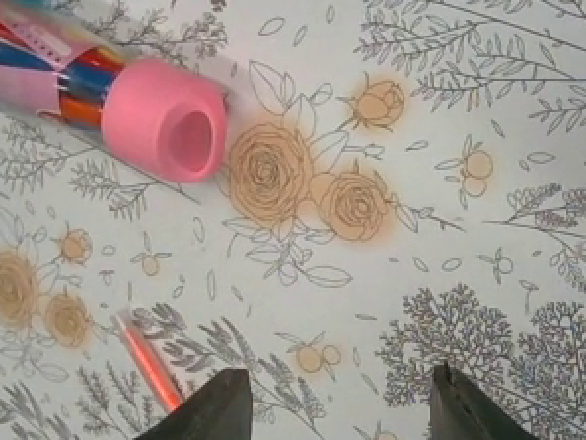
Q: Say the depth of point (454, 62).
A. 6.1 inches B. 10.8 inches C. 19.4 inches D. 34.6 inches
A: B
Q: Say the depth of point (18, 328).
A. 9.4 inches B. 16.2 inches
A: B
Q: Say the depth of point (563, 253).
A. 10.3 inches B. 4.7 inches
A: A
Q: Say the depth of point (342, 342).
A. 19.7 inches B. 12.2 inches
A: B
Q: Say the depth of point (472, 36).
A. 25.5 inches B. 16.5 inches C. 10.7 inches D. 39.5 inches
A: C
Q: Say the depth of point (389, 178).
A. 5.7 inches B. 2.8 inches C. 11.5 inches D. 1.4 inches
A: C
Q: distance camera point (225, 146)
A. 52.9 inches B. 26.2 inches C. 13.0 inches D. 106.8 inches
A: C
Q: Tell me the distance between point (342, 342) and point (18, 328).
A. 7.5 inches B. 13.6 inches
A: A
